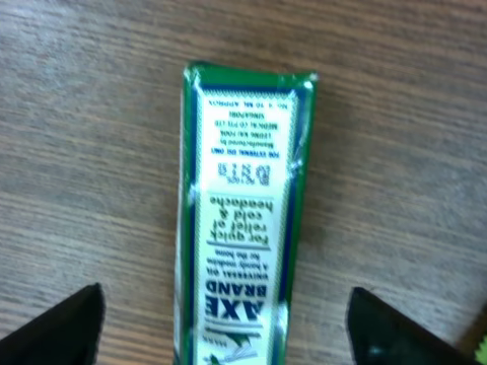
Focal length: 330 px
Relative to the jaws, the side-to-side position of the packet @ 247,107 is five millimetres right.
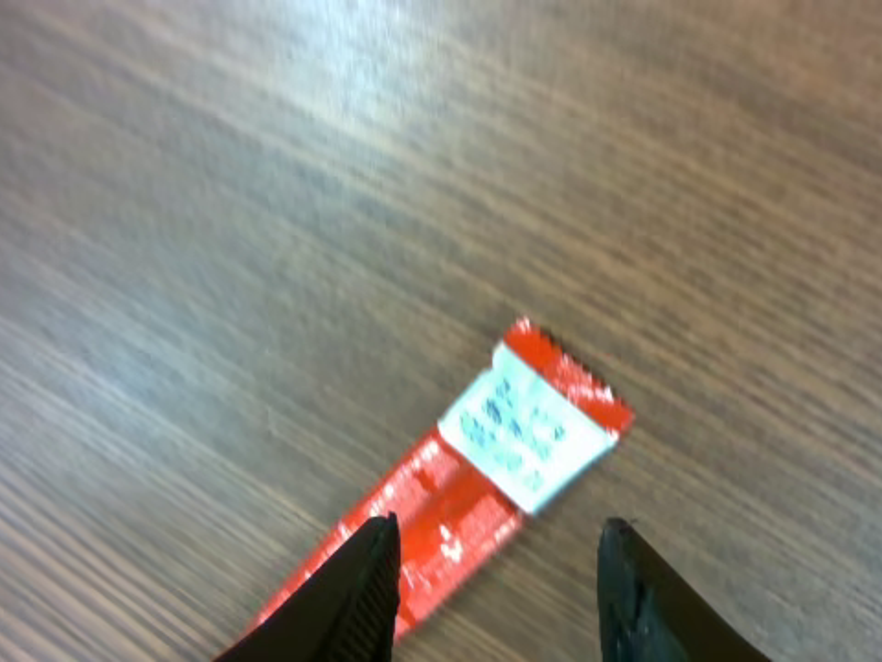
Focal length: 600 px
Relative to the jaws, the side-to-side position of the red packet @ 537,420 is nine millimetres right.
